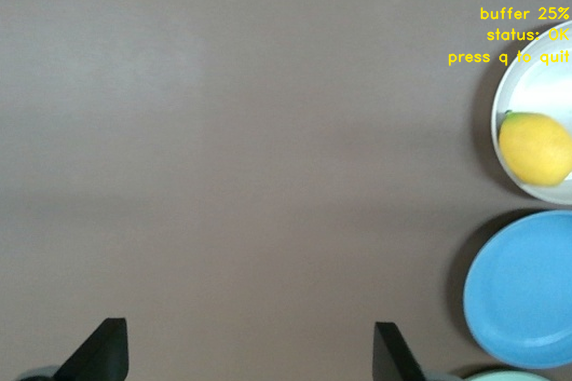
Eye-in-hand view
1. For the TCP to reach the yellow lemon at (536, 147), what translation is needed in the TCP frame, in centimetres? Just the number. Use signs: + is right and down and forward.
[+27.4, -7.6, +26.7]
